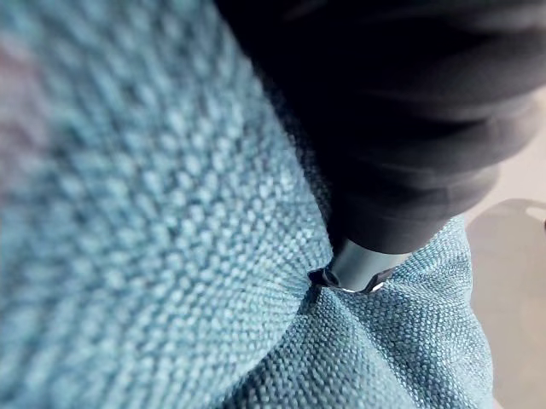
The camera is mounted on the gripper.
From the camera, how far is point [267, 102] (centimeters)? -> 6.5 centimeters
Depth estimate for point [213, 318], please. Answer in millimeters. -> 70 millimeters
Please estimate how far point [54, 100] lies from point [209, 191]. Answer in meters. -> 0.030 meters
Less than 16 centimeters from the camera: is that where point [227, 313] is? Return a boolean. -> true
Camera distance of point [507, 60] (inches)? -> 1.8 inches
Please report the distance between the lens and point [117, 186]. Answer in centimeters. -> 5.2 centimeters
